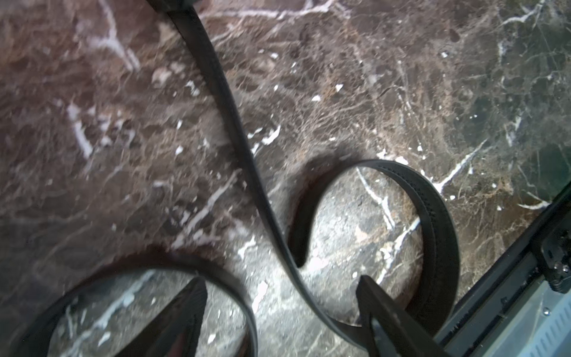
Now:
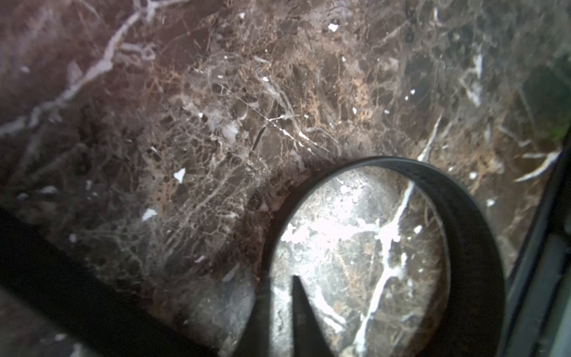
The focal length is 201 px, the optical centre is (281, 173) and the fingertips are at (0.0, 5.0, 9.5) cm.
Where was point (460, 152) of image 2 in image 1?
[491, 167]
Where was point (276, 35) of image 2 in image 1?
[413, 42]
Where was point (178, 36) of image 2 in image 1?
[364, 14]
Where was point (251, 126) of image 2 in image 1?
[383, 83]
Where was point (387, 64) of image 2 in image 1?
[466, 92]
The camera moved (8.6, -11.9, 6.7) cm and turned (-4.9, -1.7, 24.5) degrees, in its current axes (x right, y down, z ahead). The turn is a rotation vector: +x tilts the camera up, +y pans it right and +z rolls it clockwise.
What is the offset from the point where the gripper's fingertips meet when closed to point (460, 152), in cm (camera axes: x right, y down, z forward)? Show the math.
Match in image 1: (491, 167)
Lens distortion: small
Corrected for the turn = (491, 167) rotated by (4.9, 1.7, -24.5) degrees = (483, 57)
Parallax in y = 57 − 152 = -95 px
Pixels from centre = 57 − 173 = -116 px
Depth = (focal length × move down − pixels from centre × move ahead) ÷ parallax = (201 × (-11.9) − (-116) × 6.7) ÷ (-95) = (-2391.9 − (-777.2)) ÷ (-95) = -1614.7 ÷ (-95) = 17.0 cm
Right of the camera = (x − centre x) × depth ÷ focal length = (460 − 281) × 17.0 ÷ 201 = 15.1 cm
Down from the camera = (y − centre y) × depth ÷ focal length = (152 − 173) × 17.0 ÷ 201 = -1.8 cm
Offset = (right, down, depth) − fingertips = (15.1, -1.8, 17.0) − (0.0, 5.0, 9.5) = (15.1, -6.8, 7.5) cm
Between the fingers? no
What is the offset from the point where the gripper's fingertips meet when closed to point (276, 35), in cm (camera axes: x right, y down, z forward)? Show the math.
Match in image 1: (413, 42)
Lens distortion: small
Corrected for the turn = (413, 42) rotated by (4.9, 1.7, -24.5) degrees = (355, -36)
Parallax in x = 355 − 276 = 79 px
Pixels from centre = 355 − 281 = 74 px
Depth = (focal length × move right − pixels from centre × move ahead) ÷ parallax = (201 × 8.6 − 74 × 6.7) ÷ 79 = (1728.6 − 495.8) ÷ 79 = 1232.8 ÷ 79 = 15.6 cm
Right of the camera ≈ -0.4 cm
Down from the camera ≈ -10.0 cm
Offset = (right, down, depth) − fingertips = (-0.4, -10.0, 15.6) − (0.0, 5.0, 9.5) = (-0.4, -15.0, 6.1) cm
Between the fingers? no
